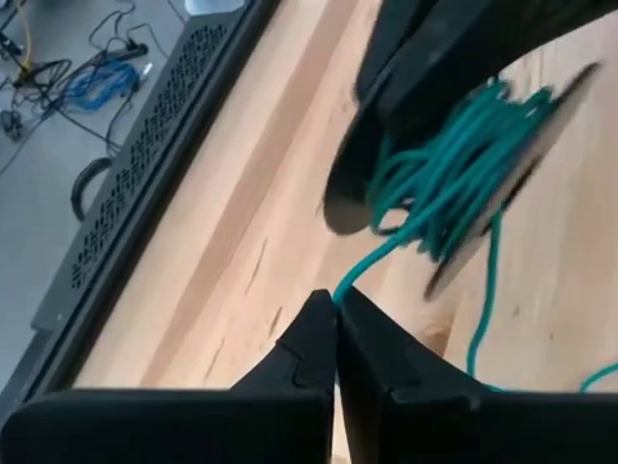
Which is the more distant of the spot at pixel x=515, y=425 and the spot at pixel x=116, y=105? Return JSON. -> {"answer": "spot at pixel x=116, y=105"}
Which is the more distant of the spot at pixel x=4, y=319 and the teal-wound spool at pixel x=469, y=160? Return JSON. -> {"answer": "spot at pixel x=4, y=319"}
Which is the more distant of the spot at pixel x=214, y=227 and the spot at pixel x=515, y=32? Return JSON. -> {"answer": "spot at pixel x=214, y=227"}
